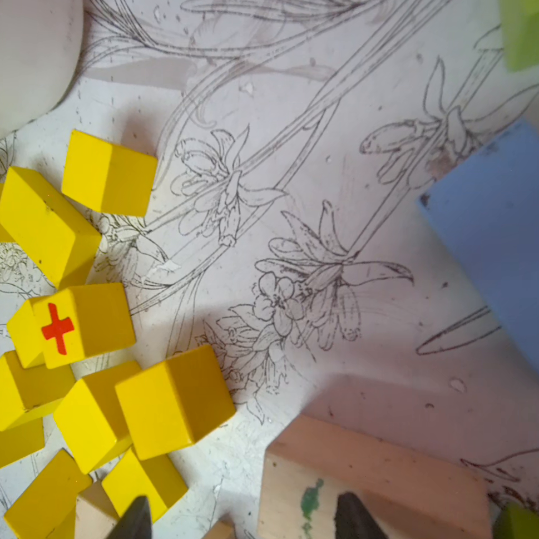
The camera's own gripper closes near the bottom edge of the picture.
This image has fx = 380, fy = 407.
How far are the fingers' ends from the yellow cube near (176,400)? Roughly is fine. 5 cm
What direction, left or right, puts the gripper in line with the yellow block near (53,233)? left
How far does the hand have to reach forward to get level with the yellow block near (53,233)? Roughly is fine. 11 cm
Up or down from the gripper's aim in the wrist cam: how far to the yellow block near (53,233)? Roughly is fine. 4 cm up
